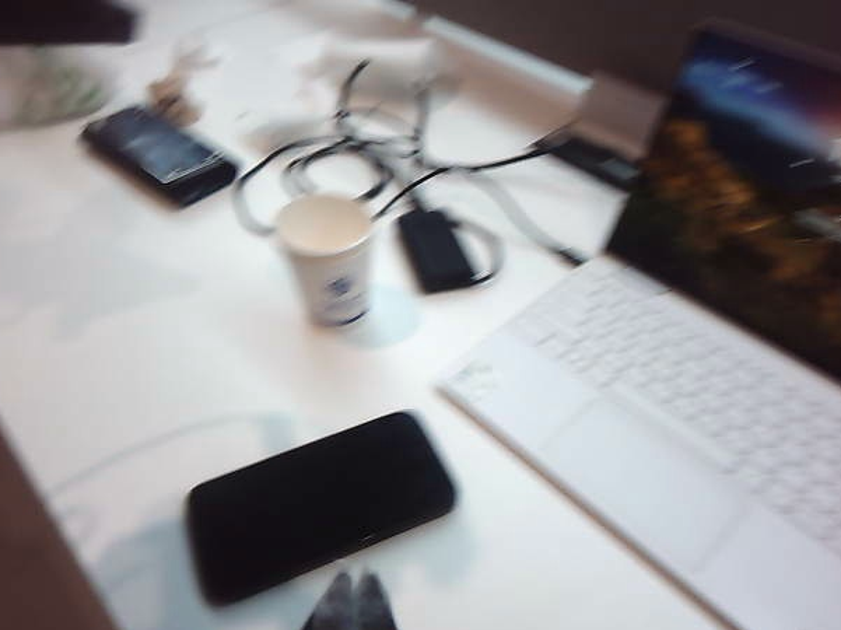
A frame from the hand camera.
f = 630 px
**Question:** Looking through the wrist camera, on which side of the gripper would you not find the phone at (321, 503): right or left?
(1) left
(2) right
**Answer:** 2

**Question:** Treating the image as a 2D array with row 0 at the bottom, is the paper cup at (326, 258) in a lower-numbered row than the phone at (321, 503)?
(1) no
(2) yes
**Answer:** 1

